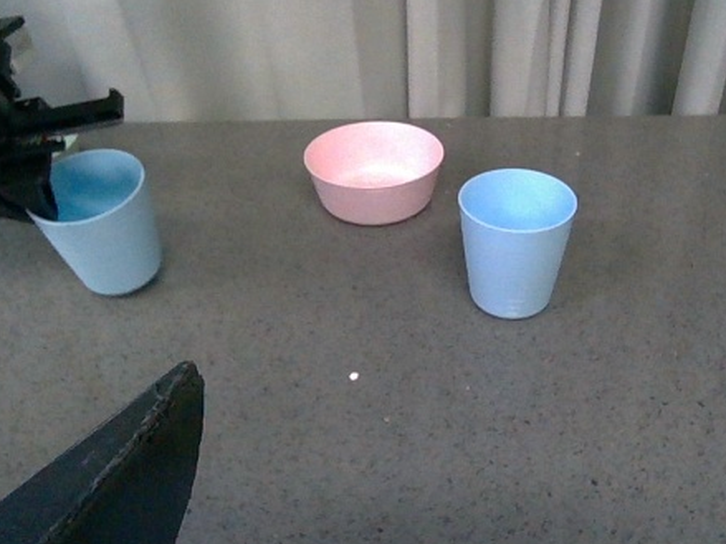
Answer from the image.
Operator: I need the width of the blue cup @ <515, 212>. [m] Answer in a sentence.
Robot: The estimated width of the blue cup @ <515, 212> is 0.066 m.
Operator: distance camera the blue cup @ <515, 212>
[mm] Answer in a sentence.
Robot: The estimated depth of the blue cup @ <515, 212> from the camera is 473 mm.
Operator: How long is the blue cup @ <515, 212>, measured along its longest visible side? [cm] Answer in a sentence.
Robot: The longest side of the blue cup @ <515, 212> is approximately 10.4 cm.
